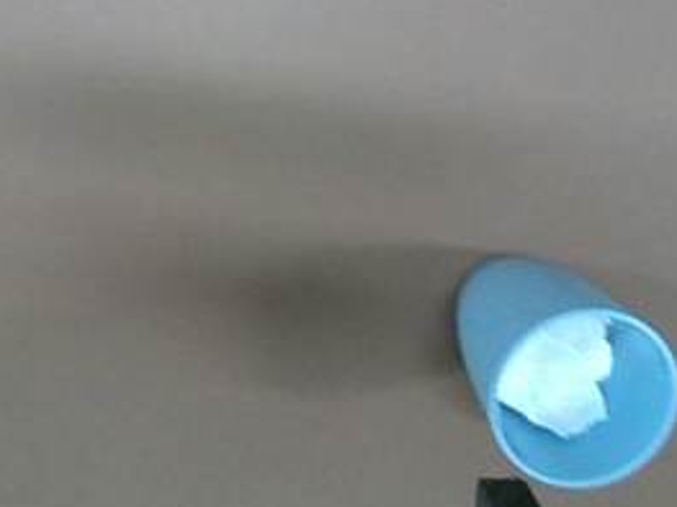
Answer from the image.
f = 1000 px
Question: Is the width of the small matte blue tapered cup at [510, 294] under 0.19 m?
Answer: Yep

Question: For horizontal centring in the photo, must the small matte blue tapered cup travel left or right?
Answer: left

